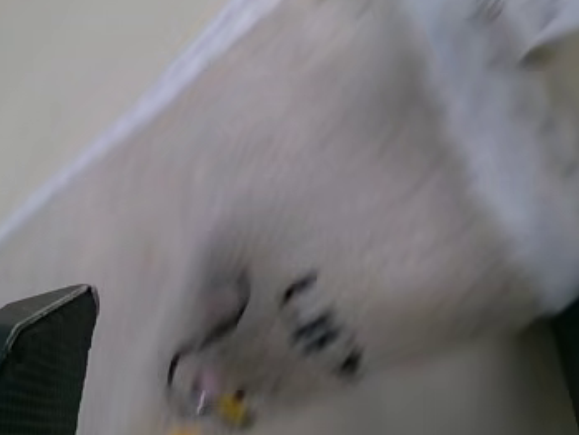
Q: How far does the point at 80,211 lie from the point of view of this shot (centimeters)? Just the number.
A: 17.1
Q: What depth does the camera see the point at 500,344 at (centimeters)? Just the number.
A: 8.9
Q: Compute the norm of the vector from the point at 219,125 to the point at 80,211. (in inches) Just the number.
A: 2.4
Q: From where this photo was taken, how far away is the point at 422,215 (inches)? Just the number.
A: 3.5
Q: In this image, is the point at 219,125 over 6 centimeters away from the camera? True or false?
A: True.
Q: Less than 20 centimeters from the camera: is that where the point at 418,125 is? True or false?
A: True.
